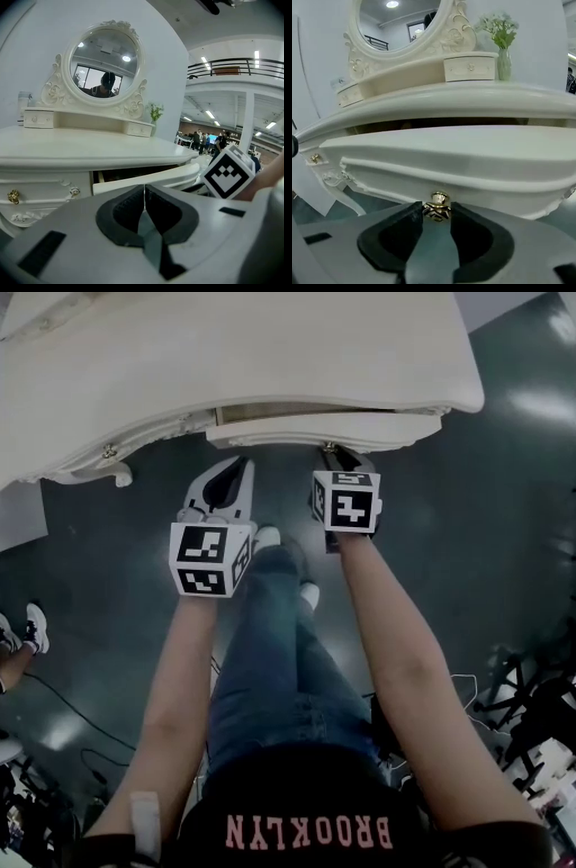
| est. distance the surface at (447, 176) to the surface at (478, 156) | 35 mm. |
| real distance the surface at (445, 87) to the surface at (511, 101) | 65 mm. |
| range to the surface at (478, 156) | 80 mm. |
| lens-to-surface at (511, 101) distance | 85 mm. |
